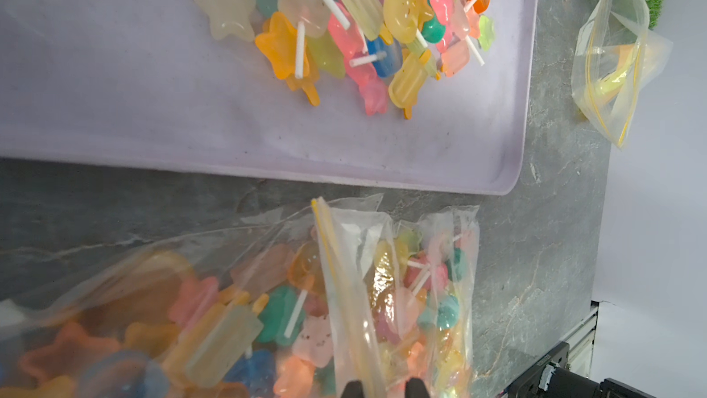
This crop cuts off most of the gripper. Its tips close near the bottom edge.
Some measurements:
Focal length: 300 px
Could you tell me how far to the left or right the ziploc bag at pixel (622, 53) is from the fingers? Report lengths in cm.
right by 27

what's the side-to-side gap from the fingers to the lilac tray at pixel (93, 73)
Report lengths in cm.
left by 8

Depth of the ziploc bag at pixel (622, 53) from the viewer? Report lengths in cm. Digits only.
33

